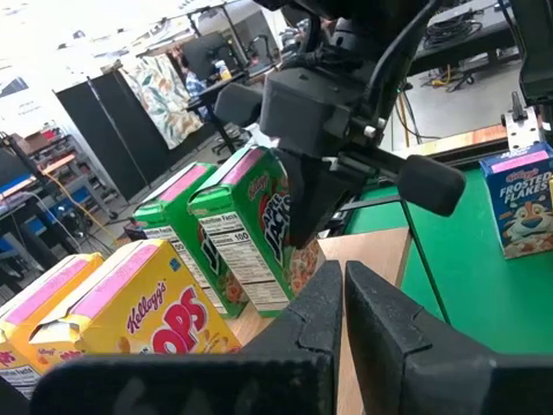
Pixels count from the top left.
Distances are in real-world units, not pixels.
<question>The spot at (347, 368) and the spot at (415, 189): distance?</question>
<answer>~11.9 centimetres.</answer>
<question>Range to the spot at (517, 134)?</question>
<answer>~63.1 centimetres.</answer>
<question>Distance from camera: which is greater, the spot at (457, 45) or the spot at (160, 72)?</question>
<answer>The spot at (160, 72).</answer>
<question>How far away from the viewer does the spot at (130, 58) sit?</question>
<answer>~515.8 centimetres.</answer>
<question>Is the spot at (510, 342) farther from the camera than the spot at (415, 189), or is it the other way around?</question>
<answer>The spot at (510, 342).</answer>
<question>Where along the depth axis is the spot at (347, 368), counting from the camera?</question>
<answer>~23.1 centimetres.</answer>
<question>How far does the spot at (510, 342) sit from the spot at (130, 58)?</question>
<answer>~569.2 centimetres.</answer>
